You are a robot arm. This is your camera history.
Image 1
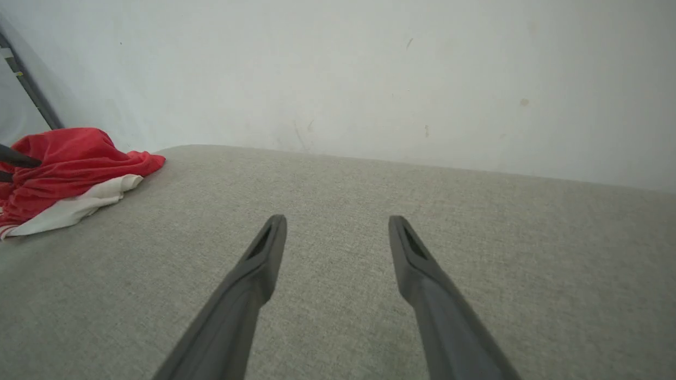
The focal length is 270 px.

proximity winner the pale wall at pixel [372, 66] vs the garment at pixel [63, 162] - the garment
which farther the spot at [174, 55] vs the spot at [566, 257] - the spot at [174, 55]
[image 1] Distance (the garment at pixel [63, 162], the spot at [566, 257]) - 48.6 cm
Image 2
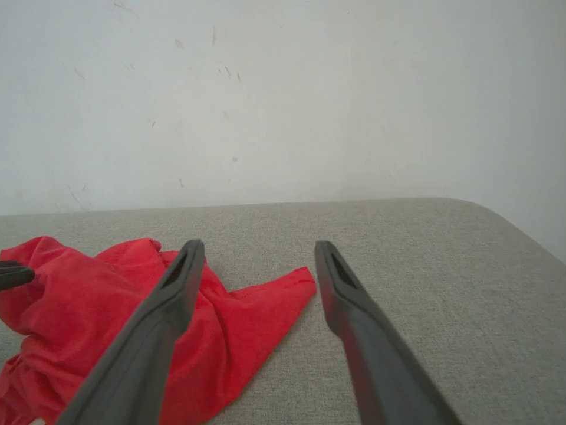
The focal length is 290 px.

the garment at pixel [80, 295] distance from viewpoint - 16.8 cm
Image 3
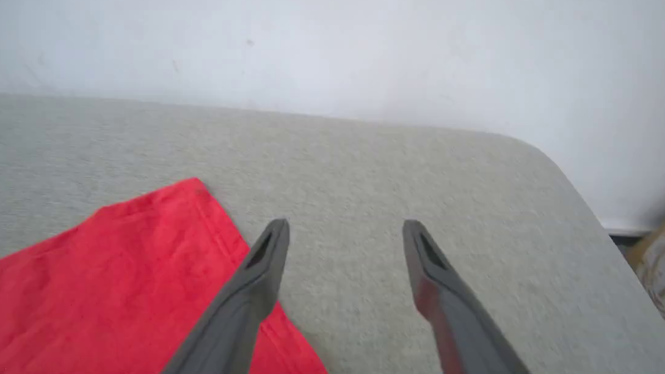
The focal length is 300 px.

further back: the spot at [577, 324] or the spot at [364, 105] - the spot at [364, 105]
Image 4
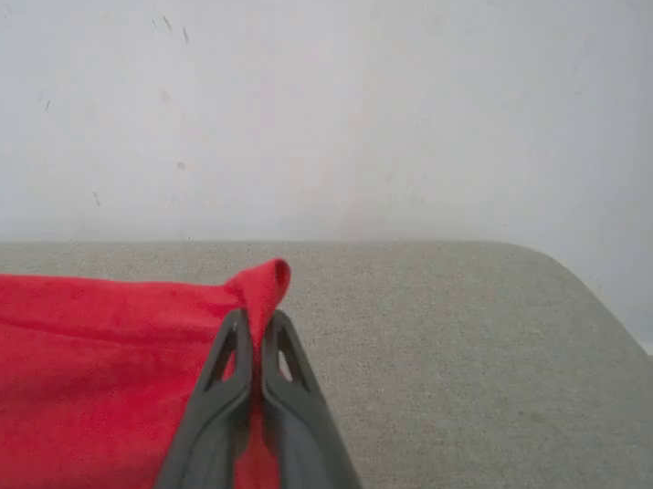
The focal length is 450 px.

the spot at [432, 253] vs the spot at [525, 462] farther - the spot at [432, 253]
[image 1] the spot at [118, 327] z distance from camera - 16.5 cm
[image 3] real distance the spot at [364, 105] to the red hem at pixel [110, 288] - 42.6 cm
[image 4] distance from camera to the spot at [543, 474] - 28.8 cm
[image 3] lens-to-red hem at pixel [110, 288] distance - 20.1 cm
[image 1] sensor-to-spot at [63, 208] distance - 29.2 cm
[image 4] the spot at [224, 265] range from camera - 44.9 cm
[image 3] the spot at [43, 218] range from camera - 23.6 cm
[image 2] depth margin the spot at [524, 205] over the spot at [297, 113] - 10.3 cm
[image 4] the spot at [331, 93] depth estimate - 53.6 cm
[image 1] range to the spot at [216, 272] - 19.2 cm
